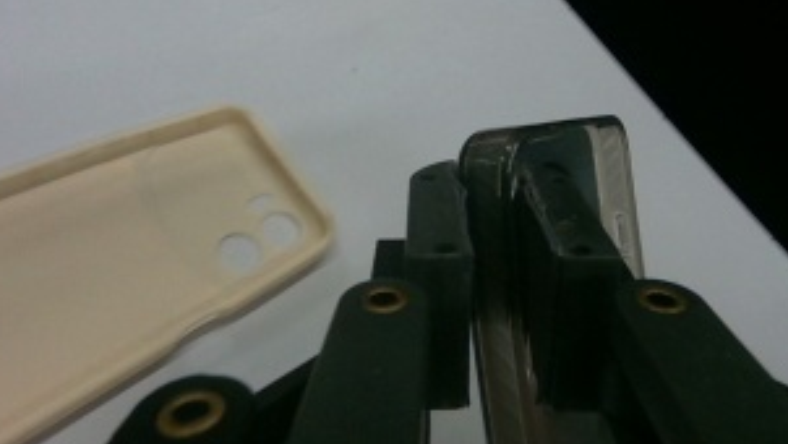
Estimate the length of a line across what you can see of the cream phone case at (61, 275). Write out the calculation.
Actual size ≈ 8.3 cm
Edges: (0, 176), (125, 379)
Size in the image = √((125 − 0)² + (379 − 176)²) = 238 px
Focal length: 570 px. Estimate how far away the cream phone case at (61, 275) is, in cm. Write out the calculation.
Distance = focal length × actual size / size in the image = 570 × 8.3 / 238 = 19.9 cm
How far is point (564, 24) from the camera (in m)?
0.462
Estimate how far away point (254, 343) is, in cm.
21.1
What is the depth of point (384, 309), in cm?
7.0
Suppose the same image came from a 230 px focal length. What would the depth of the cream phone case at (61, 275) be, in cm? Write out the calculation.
Distance = focal length × actual size / size in the image = 230 × 8.3 / 238 = 8.0 cm
